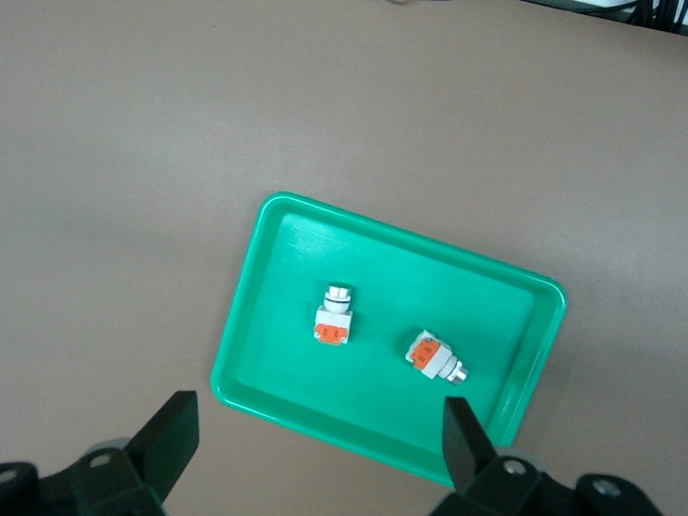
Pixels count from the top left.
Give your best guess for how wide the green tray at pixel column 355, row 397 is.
33.3 cm
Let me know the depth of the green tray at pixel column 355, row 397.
48.3 cm
